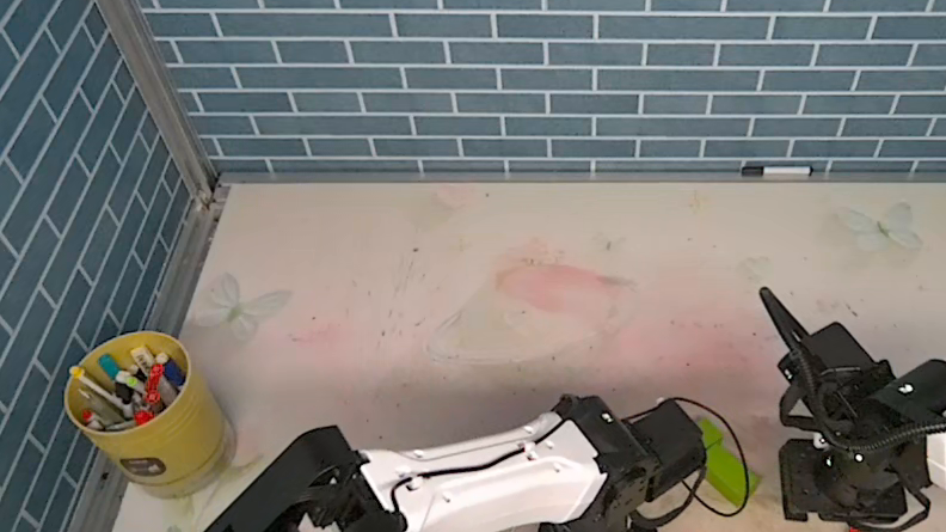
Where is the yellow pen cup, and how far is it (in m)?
(137, 398), 0.899 m
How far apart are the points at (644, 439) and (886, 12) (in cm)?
65.5
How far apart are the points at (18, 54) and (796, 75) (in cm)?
87.7
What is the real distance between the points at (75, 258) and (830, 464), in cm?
82.8
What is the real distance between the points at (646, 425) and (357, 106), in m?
0.68
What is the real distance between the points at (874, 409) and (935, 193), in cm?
73.7
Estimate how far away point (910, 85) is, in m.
1.15
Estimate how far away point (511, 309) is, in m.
1.10
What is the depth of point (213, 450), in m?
0.92
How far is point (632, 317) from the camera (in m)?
1.09
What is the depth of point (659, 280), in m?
1.12
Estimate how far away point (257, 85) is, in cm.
114.7
